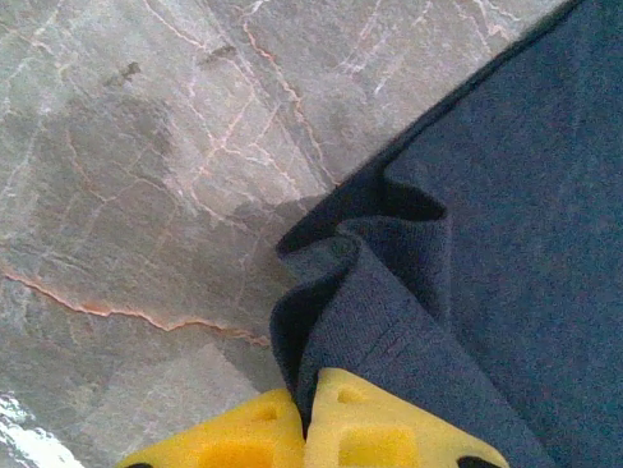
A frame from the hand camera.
### Determine whether the spot at x=37, y=148 is positioned farther from the camera than the spot at x=253, y=426. True or false?
True

### what's the real distance the navy t-shirt at x=562, y=164 to the spot at x=104, y=54
Answer in centimeters.
14.3

### Distance between the spot at x=37, y=148 and the spot at x=609, y=177 please
Answer in centimeters.
17.9

